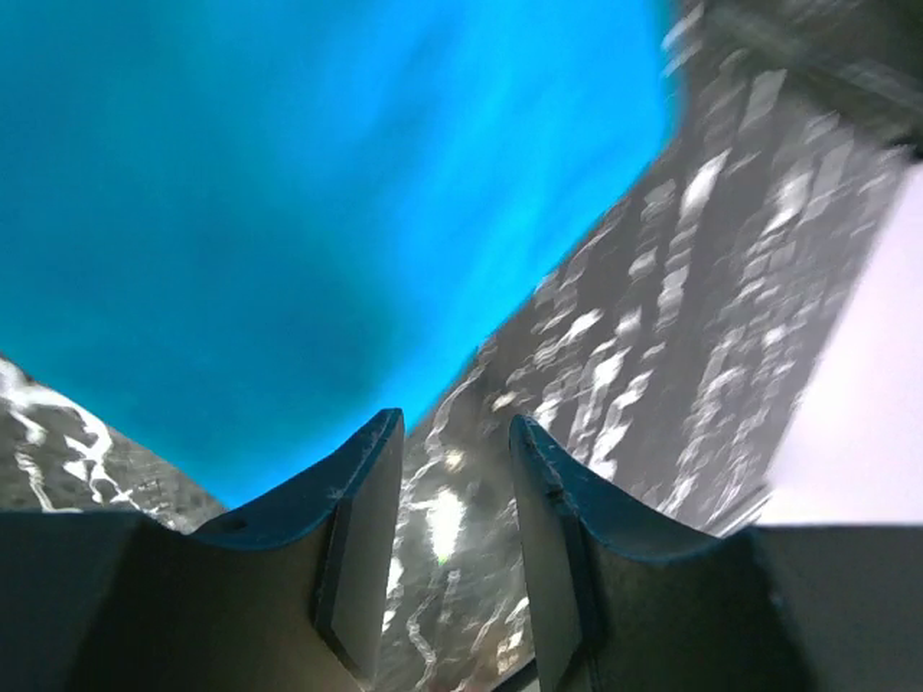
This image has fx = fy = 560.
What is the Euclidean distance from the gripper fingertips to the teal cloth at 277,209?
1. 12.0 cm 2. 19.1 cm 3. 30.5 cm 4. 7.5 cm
4.
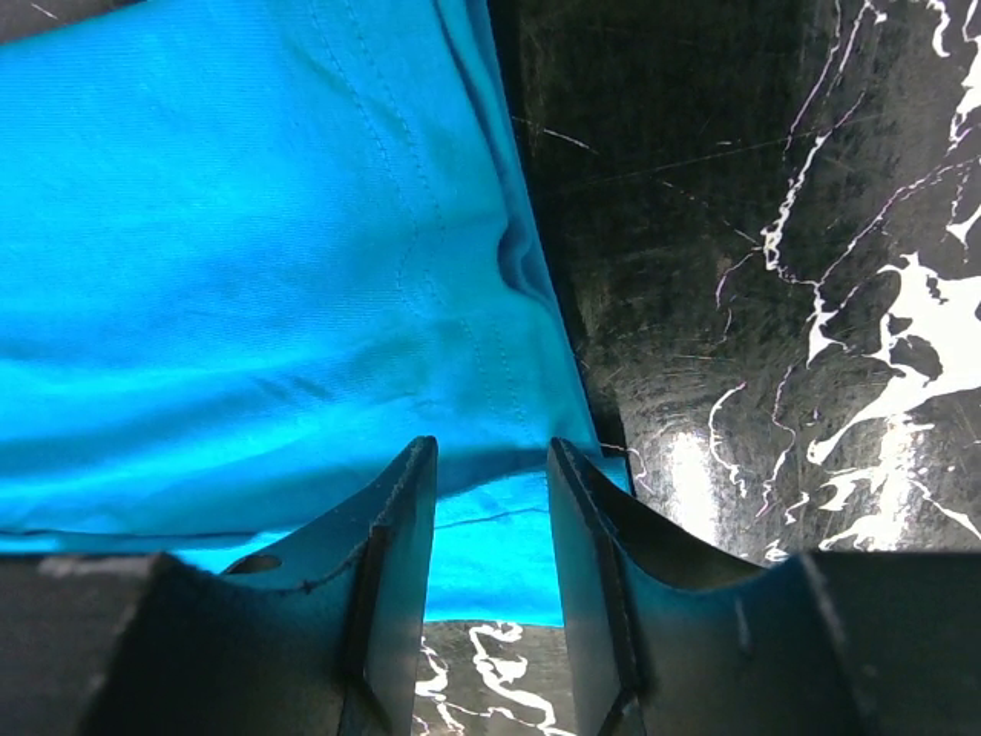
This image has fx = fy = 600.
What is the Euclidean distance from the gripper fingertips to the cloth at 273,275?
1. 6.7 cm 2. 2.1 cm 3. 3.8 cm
1.
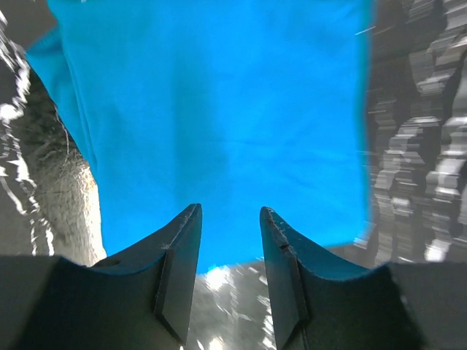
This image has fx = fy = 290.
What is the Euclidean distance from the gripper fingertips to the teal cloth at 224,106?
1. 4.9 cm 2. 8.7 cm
2.
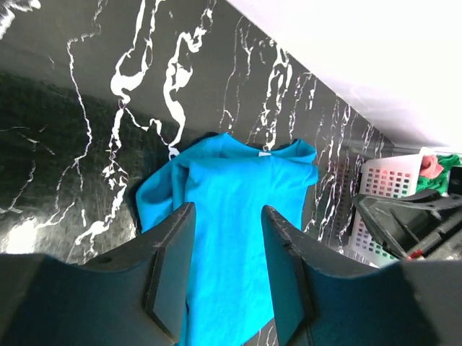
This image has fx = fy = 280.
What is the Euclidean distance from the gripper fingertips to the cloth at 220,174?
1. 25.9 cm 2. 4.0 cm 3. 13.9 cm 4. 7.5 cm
4.
